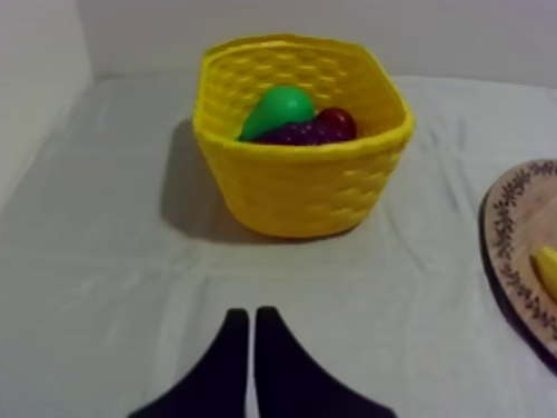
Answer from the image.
Operator: Is the green pear at 277,110 more than 90 centimeters from where the picture was taken? (yes/no)
Robot: no
Operator: is point 305,21 more distant from the lens than point 266,245
(yes/no)
Robot: yes
Operator: How much is the distance from the green pear at 277,110 to the small red fruit at 337,119?
Robot: 6.8 centimeters
Operator: what is distance of the small red fruit at 337,119 to the camera
Robot: 45.7 centimeters
Operator: am i right that point 32,195 is further from camera than point 118,237
(yes/no)
Robot: yes
Operator: Q: distance between point 225,109 and point 555,136?
Robot: 46.1 centimeters
Operator: what depth is point 225,109 at
Robot: 47.7 centimeters
